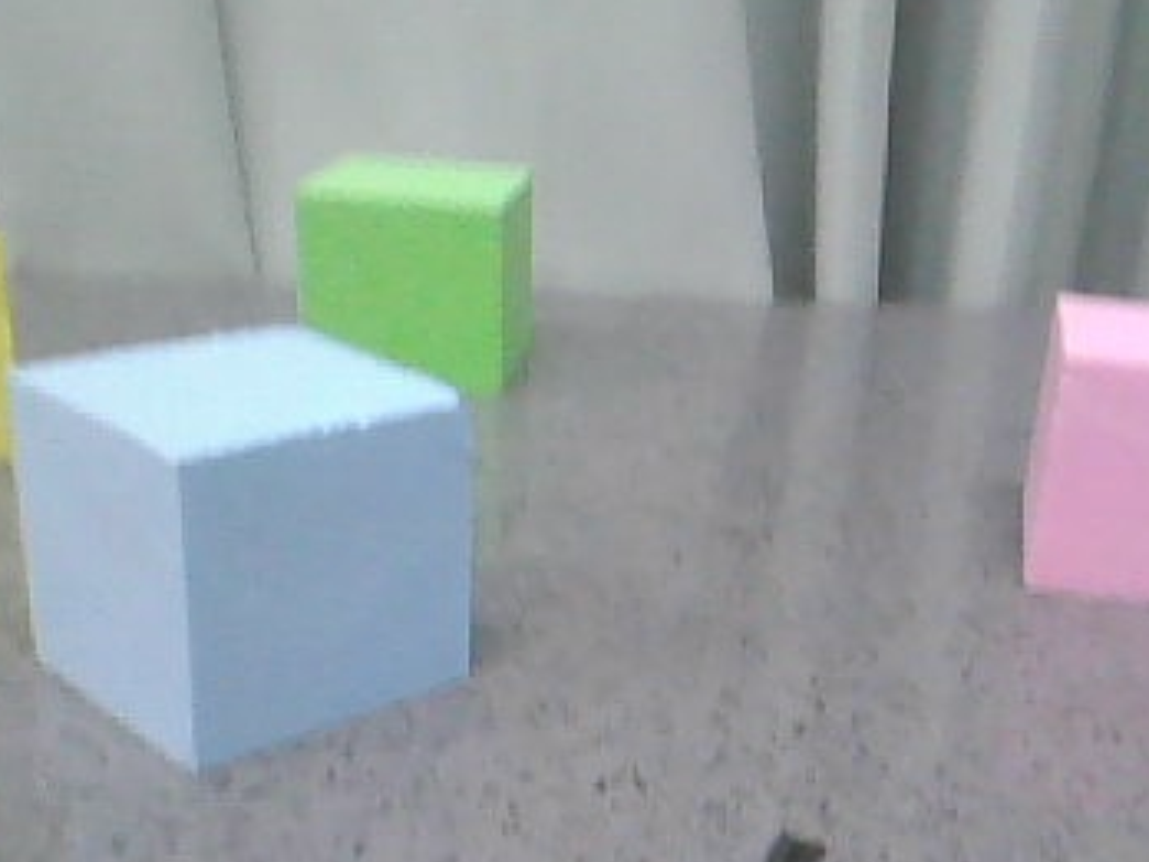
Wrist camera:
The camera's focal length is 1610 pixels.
Measured across, the blue block comes to 8.3 centimeters.
By my estimate, the blue block is 27.1 centimeters from the camera.
